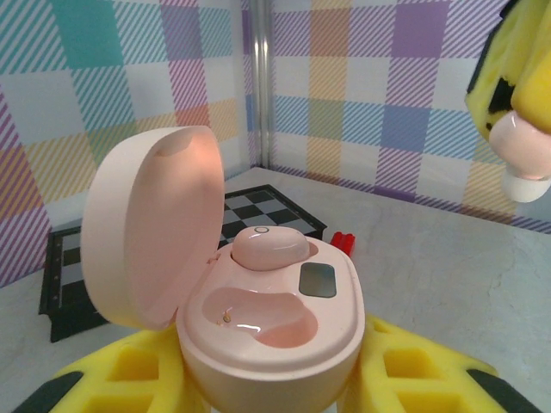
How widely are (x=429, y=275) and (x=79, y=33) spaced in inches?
23.16

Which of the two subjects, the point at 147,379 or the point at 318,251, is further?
the point at 318,251

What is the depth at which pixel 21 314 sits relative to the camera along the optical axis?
39.7 cm

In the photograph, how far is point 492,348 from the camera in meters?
0.340

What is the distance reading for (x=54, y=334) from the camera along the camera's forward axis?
0.354m

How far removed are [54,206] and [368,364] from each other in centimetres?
55.1

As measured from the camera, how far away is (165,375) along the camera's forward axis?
0.058 meters

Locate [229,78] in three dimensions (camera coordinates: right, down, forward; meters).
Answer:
(-0.091, -0.285, 0.744)

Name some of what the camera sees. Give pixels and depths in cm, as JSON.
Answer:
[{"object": "pale pink charging case", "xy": [284, 344], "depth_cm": 6.3}]

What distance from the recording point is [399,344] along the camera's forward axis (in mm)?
69

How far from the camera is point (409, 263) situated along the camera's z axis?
1.546ft

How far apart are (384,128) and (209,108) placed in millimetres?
369

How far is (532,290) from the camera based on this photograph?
0.416 metres

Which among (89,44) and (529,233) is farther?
(529,233)

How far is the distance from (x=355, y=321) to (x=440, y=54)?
67.1 cm

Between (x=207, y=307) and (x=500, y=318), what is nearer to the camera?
(x=207, y=307)

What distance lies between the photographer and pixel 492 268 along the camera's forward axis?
0.457m

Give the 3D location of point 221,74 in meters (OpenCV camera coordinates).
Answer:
(-0.105, -0.285, 0.720)
